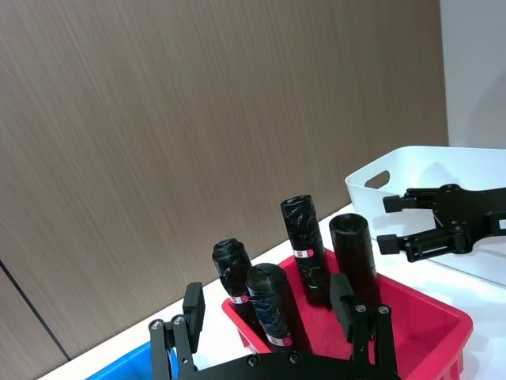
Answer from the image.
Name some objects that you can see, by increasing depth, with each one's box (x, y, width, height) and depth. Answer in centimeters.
black plastic roll: [247, 264, 65, 89], 29.3 cm
black plastic roll: [329, 214, 52, 92], 33.2 cm
red plastic basket: [222, 250, 251, 130], 34.5 cm
black plastic roll: [212, 238, 54, 103], 37.5 cm
black plastic roll: [281, 195, 49, 111], 42.4 cm
white plastic basket: [346, 146, 160, 139], 55.2 cm

